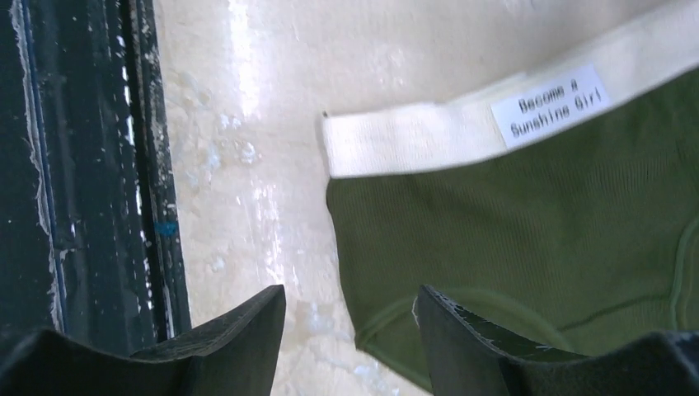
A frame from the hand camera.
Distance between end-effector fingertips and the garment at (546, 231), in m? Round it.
0.14 meters
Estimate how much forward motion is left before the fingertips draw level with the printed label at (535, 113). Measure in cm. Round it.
11 centimeters
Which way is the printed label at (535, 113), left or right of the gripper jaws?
Right
